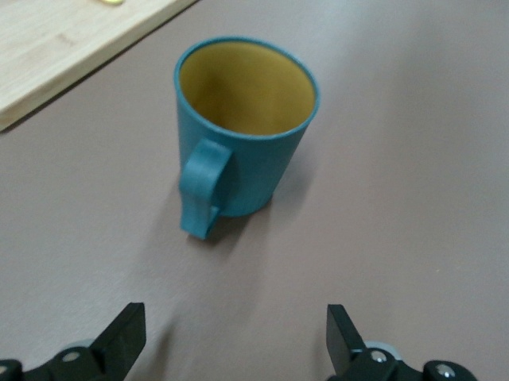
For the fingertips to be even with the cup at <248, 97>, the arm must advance 69 mm.
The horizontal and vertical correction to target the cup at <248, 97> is 4 mm right and 126 mm up.
